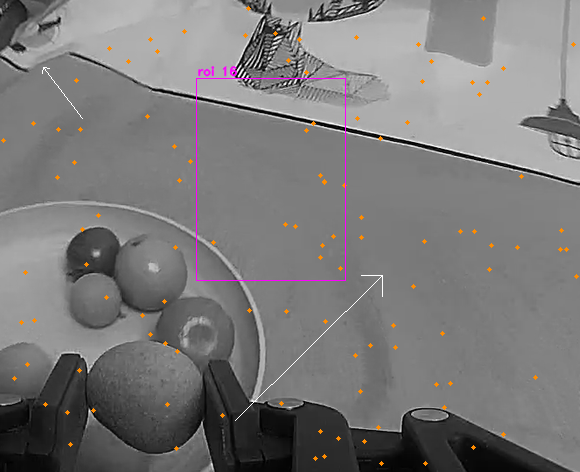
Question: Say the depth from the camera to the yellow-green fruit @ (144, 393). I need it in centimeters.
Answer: The image puts the yellow-green fruit @ (144, 393) at a depth of 12.8 centimetres.

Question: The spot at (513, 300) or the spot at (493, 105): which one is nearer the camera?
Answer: Weighing the spot at (513, 300) against the spot at (493, 105) for camera distance, the nearer is the spot at (513, 300).

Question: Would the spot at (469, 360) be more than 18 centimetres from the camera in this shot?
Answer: yes

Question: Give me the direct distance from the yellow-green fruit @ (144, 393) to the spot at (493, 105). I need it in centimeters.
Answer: The segment joining the yellow-green fruit @ (144, 393) and the spot at (493, 105) has a length of 45.1 centimetres.

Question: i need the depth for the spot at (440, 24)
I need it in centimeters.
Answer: The spot at (440, 24) has a depth from the camera of 56.0 centimetres.

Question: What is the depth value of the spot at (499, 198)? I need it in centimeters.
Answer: The camera sees the spot at (499, 198) at a depth of 43.8 centimetres.

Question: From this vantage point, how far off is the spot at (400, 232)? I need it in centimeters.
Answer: The spot at (400, 232) sits 41.0 centimetres from the camera.

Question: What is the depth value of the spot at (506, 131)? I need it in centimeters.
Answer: The camera sees the spot at (506, 131) at a depth of 49.0 centimetres.

